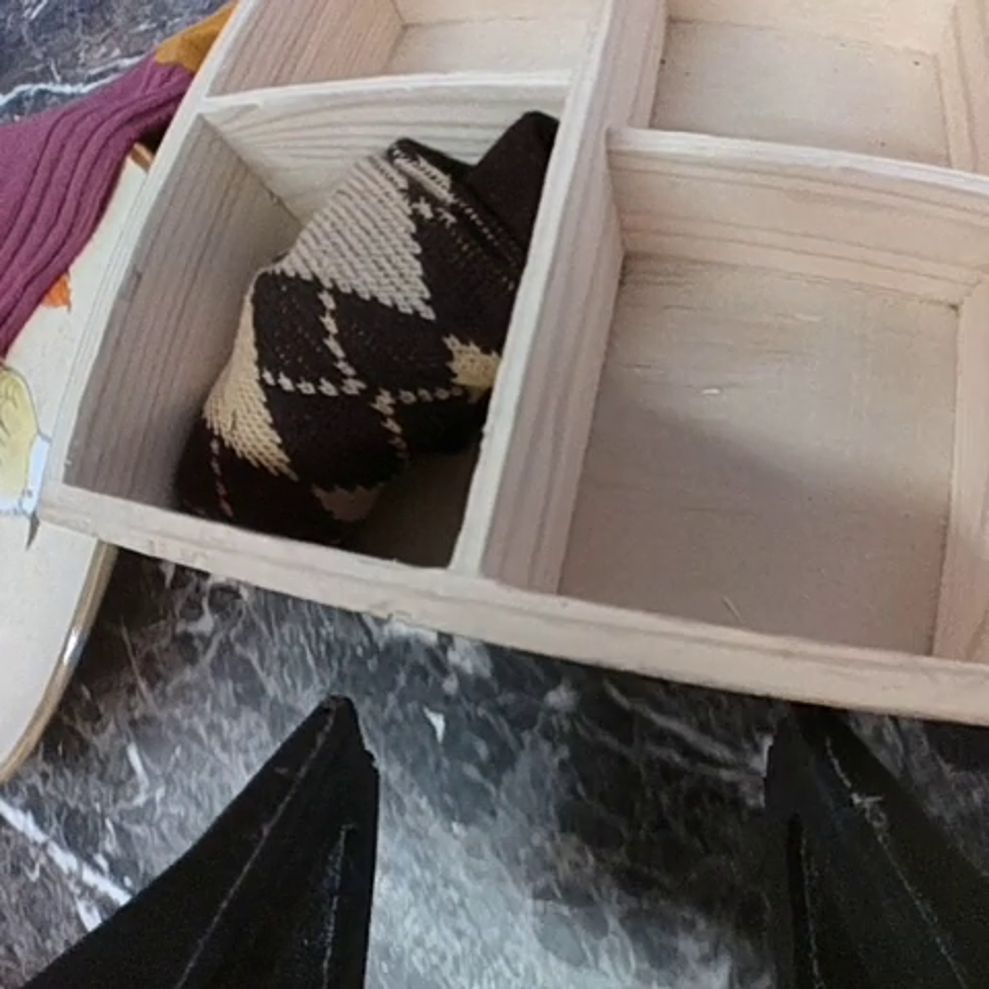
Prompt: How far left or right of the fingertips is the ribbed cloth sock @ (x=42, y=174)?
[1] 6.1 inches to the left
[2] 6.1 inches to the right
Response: 1

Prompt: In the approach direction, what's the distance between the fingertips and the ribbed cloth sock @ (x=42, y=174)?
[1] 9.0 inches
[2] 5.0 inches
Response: 2

